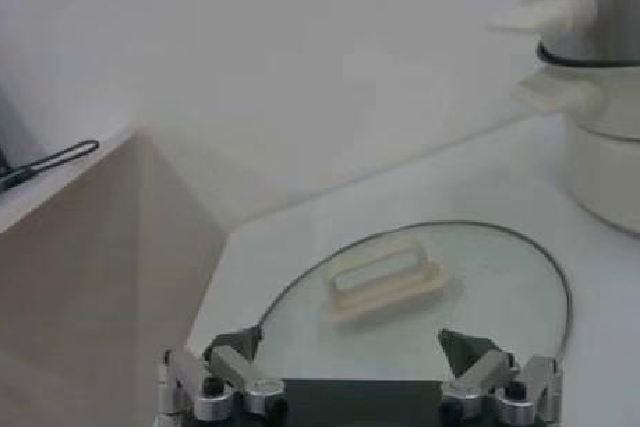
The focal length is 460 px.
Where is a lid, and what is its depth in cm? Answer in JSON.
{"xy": [463, 278], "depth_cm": 40.9}
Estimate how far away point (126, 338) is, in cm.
80.3
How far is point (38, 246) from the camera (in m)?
0.719
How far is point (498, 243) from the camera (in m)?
0.432
